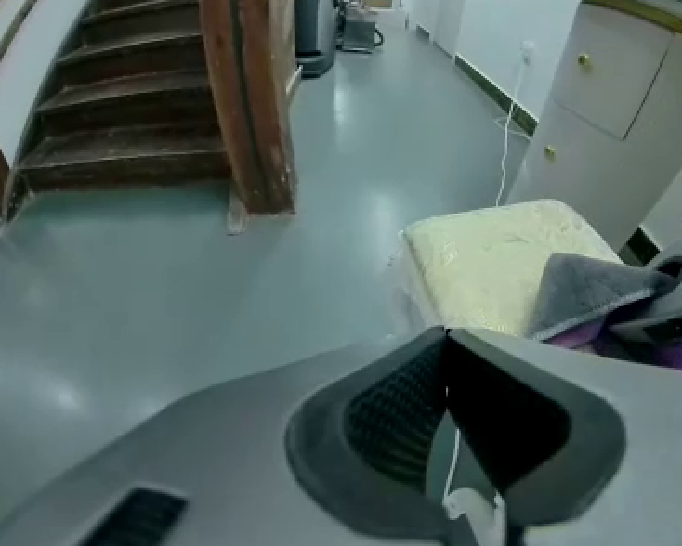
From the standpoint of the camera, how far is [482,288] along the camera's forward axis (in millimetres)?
240

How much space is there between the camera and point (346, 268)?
0.80 m

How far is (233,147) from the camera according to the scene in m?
0.72

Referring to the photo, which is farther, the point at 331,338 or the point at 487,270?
the point at 331,338

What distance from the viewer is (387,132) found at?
3.962 ft

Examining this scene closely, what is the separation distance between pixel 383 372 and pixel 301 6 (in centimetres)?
196.8

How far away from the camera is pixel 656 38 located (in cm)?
14.6

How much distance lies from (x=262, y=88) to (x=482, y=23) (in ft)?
6.63

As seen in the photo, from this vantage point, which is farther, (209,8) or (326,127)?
(326,127)

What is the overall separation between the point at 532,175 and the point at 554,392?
0.72 metres

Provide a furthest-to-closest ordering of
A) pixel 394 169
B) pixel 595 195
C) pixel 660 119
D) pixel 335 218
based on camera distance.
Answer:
pixel 394 169 → pixel 335 218 → pixel 595 195 → pixel 660 119

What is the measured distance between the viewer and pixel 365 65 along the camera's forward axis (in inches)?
72.92

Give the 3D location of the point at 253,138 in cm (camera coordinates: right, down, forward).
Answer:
(-24.6, -33.4, 70.2)

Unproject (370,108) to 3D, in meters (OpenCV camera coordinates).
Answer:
(0.118, -0.886, 1.366)

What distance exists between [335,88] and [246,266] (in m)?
1.35

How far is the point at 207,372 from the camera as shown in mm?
666

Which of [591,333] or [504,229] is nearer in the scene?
[591,333]

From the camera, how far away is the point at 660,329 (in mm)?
123

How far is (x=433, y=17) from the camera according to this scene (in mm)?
2289

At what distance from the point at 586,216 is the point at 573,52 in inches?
15.14

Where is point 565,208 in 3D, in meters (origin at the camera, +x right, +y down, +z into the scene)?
(0.298, -0.073, 0.289)

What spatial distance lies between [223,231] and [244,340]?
1.200 ft

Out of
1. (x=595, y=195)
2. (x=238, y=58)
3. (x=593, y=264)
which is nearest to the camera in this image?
(x=593, y=264)
